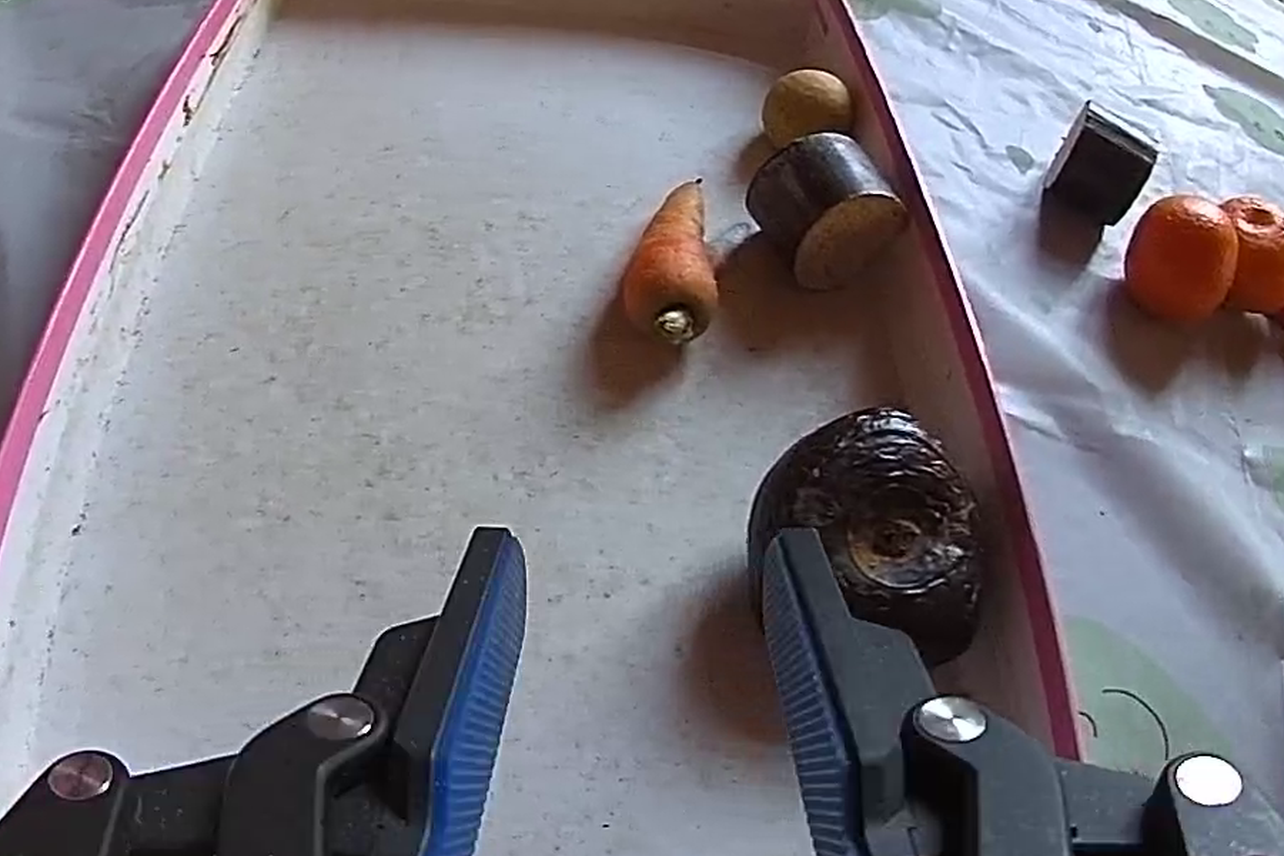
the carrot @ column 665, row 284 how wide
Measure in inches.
0.8 inches
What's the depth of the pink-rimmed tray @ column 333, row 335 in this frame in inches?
7.4 inches
